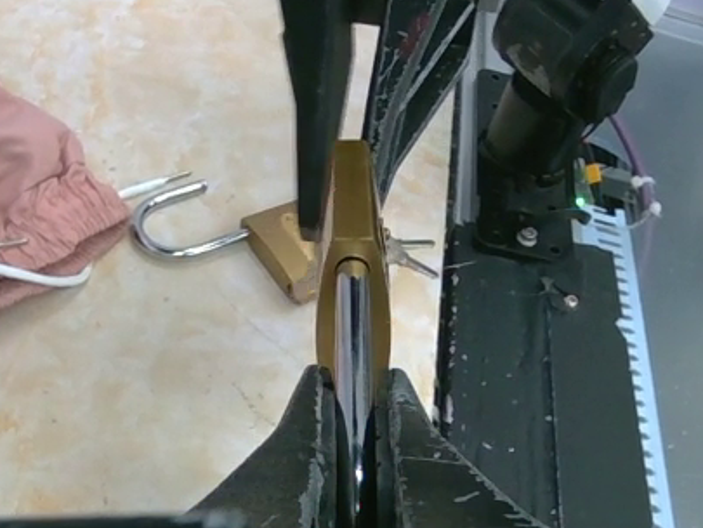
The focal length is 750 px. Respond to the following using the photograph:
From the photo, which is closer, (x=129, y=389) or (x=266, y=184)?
(x=129, y=389)

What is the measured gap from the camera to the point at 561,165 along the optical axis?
526 millimetres

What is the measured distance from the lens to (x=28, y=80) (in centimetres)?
50.2

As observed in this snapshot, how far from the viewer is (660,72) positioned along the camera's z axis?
2.271 feet

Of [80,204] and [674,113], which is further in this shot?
[674,113]

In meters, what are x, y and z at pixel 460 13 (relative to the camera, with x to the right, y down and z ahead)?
(0.031, -0.071, 0.216)

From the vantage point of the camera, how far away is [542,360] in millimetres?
444

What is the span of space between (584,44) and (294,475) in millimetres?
399

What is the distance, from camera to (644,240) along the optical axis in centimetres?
53.4

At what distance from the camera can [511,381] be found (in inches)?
16.93

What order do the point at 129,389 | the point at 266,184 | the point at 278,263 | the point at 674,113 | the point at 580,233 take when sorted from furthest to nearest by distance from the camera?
the point at 674,113 → the point at 580,233 → the point at 266,184 → the point at 278,263 → the point at 129,389

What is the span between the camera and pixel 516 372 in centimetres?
43.5

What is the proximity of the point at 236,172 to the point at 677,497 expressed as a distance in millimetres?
326

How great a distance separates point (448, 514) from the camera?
0.255 ft

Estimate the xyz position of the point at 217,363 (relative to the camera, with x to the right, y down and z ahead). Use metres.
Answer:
(-0.071, 0.053, 0.397)

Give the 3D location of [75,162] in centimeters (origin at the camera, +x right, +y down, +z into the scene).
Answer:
(-15.0, -5.5, 41.2)

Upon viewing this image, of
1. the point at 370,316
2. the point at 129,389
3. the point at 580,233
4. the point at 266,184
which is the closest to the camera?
the point at 370,316

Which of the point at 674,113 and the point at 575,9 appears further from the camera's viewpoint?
the point at 674,113

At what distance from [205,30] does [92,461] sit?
0.358m

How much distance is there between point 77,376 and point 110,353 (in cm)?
2.0

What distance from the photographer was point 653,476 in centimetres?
40.5

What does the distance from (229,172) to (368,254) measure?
1.157 feet

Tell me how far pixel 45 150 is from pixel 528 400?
0.975 feet
